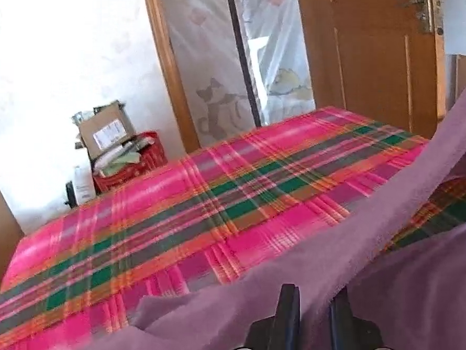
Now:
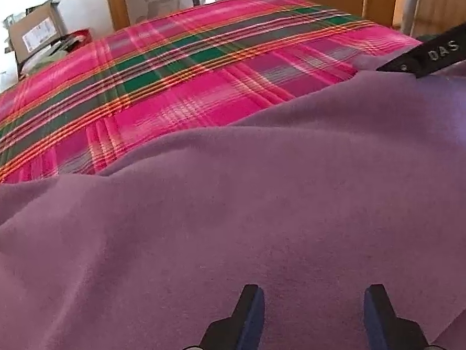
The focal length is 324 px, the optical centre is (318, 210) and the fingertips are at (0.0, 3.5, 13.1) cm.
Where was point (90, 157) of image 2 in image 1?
[215, 276]
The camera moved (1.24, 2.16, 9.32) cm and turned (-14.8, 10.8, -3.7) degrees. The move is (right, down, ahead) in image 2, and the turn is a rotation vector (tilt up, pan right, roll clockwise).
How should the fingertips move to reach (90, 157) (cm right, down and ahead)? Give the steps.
Match in image 1: (215, 276)
Lens distortion: too large to triangulate
Depth ≈ 20.5 cm
Right of the camera ≈ -17.8 cm
Down from the camera ≈ -4.1 cm
From the fingertips = (right, down, depth) - fingertips = (-17.8, -4.1, 20.5) - (0.0, 3.5, 13.1) = (-17.8, -7.6, 7.4) cm
Between the fingers? no
